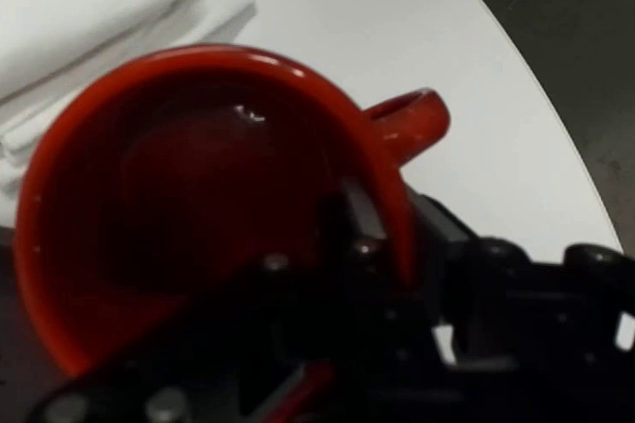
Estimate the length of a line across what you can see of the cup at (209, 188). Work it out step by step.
Physical span ≈ 12.0 cm
Opposite edges: (14, 241), (448, 124)
Span in the image = √((448 - 14)² + (241 - 124)²) = 449 px
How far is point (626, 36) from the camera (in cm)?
107.2
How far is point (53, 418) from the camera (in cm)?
8.3
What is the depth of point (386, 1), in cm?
29.3
